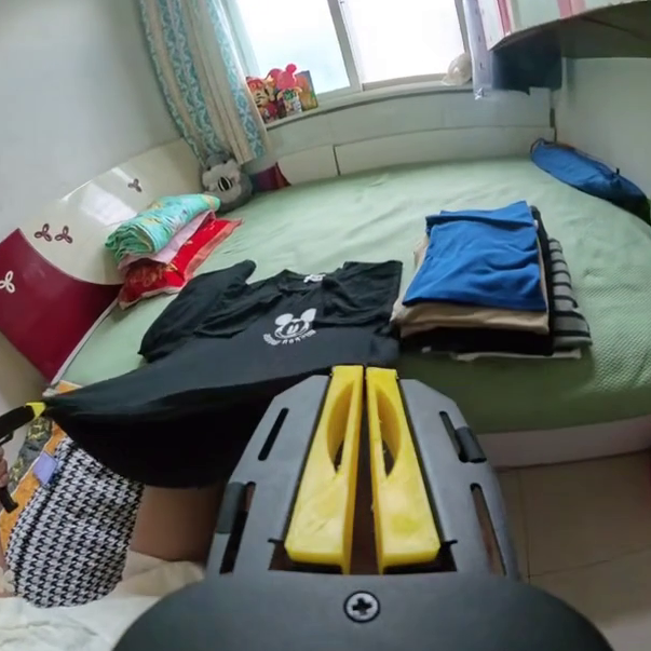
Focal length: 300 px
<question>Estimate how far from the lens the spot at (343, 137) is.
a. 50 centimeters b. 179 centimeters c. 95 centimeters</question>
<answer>b</answer>
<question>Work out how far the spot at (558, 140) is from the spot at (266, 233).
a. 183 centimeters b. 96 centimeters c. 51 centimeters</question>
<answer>a</answer>
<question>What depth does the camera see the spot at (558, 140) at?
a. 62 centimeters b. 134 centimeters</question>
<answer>b</answer>
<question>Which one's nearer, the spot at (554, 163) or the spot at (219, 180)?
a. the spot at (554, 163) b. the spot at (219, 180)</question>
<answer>a</answer>
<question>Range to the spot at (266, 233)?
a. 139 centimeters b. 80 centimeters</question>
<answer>a</answer>
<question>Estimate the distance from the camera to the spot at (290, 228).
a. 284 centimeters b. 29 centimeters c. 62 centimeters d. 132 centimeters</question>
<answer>d</answer>
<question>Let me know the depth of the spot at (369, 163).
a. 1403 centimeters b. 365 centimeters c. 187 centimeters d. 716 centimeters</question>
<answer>c</answer>
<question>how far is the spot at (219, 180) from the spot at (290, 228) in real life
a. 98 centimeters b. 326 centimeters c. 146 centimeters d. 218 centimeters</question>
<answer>a</answer>
